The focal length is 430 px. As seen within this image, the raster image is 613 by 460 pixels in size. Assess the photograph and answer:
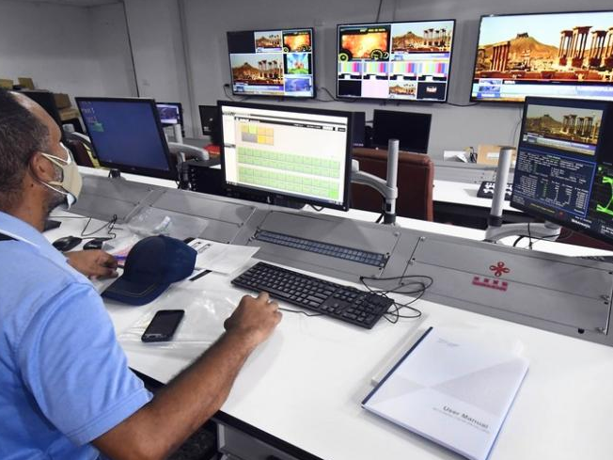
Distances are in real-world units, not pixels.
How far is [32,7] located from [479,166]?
6489mm

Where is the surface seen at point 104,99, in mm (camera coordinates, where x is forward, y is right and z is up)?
(1772, -826, 535)

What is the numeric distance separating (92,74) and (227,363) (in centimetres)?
743

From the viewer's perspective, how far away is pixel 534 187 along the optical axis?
1255mm

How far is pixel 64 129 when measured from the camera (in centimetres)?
227

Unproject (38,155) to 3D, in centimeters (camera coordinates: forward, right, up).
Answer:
(78, -49, 13)

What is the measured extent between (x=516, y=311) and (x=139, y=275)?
1.03 metres

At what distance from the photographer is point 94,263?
1.35 metres

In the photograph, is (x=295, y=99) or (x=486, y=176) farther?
(x=295, y=99)

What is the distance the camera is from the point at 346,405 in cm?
83

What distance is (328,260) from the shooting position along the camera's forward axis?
4.51ft

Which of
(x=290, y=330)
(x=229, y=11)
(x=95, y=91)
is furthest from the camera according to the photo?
(x=95, y=91)

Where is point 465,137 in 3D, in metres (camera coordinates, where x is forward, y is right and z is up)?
(4.25, 1.57, 0.90)

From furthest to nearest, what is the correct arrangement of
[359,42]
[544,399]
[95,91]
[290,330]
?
[95,91] → [359,42] → [290,330] → [544,399]

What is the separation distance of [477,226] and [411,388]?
2228 mm

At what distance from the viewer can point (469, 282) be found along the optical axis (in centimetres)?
119

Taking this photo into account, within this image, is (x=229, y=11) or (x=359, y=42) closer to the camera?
(x=359, y=42)

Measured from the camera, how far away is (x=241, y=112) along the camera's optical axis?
147cm

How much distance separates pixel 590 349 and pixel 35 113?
1.27 m

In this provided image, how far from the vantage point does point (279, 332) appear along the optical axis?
1058 mm

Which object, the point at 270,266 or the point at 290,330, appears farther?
the point at 270,266

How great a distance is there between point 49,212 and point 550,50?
12.8 feet

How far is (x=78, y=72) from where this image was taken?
675 cm
